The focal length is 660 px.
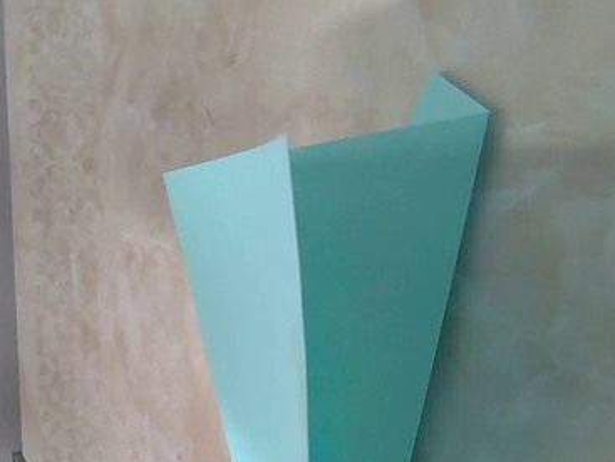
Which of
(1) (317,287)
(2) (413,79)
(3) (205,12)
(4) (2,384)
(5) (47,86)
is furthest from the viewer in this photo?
(4) (2,384)

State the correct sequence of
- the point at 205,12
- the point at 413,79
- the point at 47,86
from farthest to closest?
the point at 47,86 > the point at 205,12 > the point at 413,79

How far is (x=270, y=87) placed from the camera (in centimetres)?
21.8

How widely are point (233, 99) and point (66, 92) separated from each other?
0.807 ft

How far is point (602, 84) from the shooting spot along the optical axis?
0.394ft

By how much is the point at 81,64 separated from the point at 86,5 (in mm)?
34

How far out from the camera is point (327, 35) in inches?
7.53

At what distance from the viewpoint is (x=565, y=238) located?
126mm

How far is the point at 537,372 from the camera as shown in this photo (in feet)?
0.43

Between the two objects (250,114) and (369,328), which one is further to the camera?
(250,114)

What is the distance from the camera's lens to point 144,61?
0.32 metres

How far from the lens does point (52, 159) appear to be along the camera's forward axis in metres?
0.48

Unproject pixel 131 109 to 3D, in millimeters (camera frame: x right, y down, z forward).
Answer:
(-87, -60, 334)

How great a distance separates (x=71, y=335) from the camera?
0.46 m

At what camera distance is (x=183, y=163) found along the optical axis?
0.916ft

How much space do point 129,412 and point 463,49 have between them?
27.9 centimetres

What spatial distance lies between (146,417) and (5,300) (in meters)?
0.43

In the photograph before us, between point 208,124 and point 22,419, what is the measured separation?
0.51 m

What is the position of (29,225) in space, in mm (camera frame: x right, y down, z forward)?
(-238, -4, 566)

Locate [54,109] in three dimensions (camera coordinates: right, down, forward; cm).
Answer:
(-17.7, -8.4, 47.1)

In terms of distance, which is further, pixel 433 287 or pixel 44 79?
pixel 44 79

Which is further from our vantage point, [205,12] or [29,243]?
[29,243]

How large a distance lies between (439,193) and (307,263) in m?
0.03
